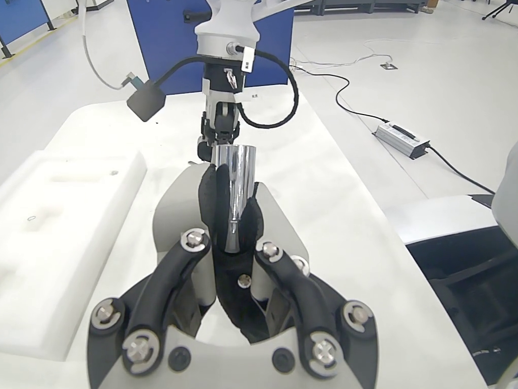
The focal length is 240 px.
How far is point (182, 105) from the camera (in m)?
0.606
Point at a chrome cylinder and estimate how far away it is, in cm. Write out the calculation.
Position in the image: (238, 180)
Edge pixels: (231, 252), (234, 144)
Size in pixels = sqrt((234 - 231)^2 + (252 - 144)^2) = 108 px
Physical size ≈ 5.0 cm
Distance from the camera = focal length * physical size / size in pixels = 240 * 5.0 / 108 = 11.1 cm
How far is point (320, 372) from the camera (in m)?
0.055
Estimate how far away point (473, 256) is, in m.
0.603
